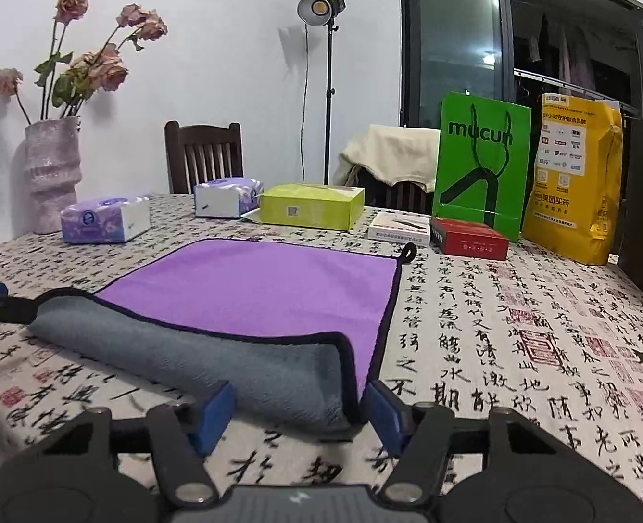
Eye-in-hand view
> If you measured from the camera, would the towel at (x=261, y=284) or the spot at pixel (x=64, y=222) be closer? Return JSON.
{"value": "towel at (x=261, y=284)"}
> Roughly how far is the spot at pixel (x=452, y=254) from the spot at pixel (x=64, y=222) in the actual scene, in cm? Return JSON.
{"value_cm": 62.4}
> Tell me how far into the scene the spot at pixel (x=67, y=87) sits, measured from the camera. Answer in cm. Return JSON.
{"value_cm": 51.3}
> Compare the spot at pixel (x=436, y=132) with the spot at pixel (x=597, y=271): which one is closer to the camera? Return JSON.
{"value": "spot at pixel (x=597, y=271)"}
> What's the range from the camera to the spot at pixel (x=452, y=254), in cm? Return JSON.
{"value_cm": 51.0}
> Tell me how far into the scene the spot at pixel (x=491, y=451) sits, measured from the camera. Answer in cm. Return JSON.
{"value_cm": 6.5}
